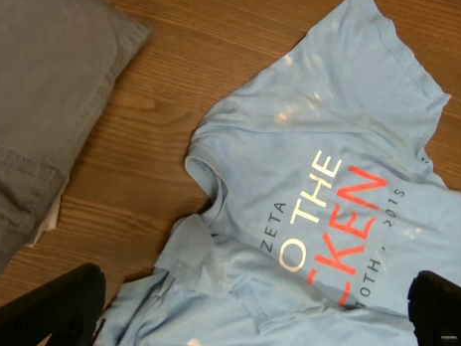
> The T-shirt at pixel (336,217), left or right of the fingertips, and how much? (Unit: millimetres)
Roughly 92 mm right for the T-shirt at pixel (336,217).
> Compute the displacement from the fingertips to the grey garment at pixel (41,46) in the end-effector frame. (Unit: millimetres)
It needs 181 mm left, 46 mm up and 210 mm forward.
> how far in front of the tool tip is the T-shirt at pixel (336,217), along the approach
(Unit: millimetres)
Still 252 mm.
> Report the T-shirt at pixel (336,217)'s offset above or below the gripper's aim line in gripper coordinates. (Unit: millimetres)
The up/down offset of the T-shirt at pixel (336,217) from the tool axis, in gripper coordinates, is 151 mm down.
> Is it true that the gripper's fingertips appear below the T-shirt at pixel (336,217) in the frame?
Yes.
